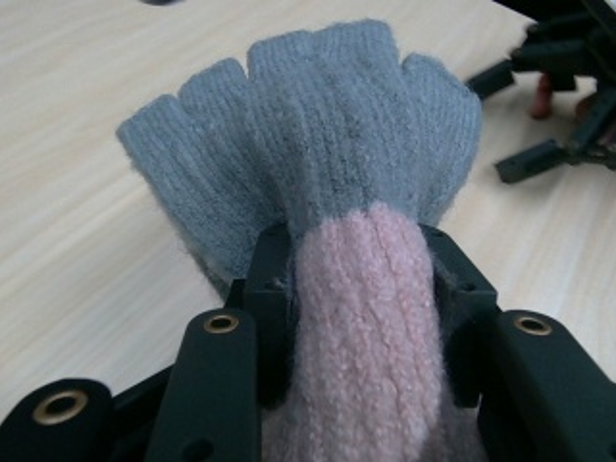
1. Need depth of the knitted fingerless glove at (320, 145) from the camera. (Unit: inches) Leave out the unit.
3.7
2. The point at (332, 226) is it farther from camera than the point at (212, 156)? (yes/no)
no
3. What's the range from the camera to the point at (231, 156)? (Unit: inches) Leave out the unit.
4.8
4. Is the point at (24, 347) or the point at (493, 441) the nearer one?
point at (493, 441)
